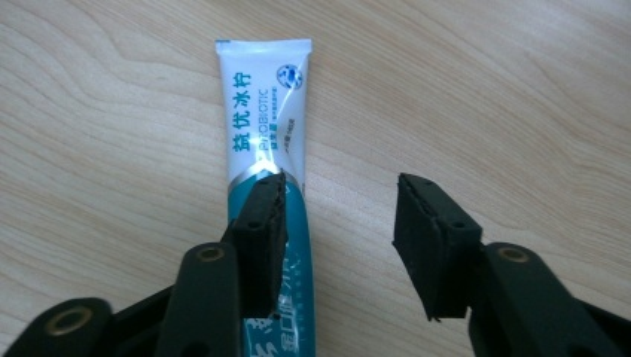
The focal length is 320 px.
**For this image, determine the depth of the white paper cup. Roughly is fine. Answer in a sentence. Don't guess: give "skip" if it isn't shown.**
skip

**Can the camera see the toothpaste tube right now? Reply YES or NO.**
YES.

**What's the camera depth reading for the spot at pixel (180, 24)? Roughly is fine. Answer in a sentence.**
The distance from the camera to the spot at pixel (180, 24) is 0.16 m.

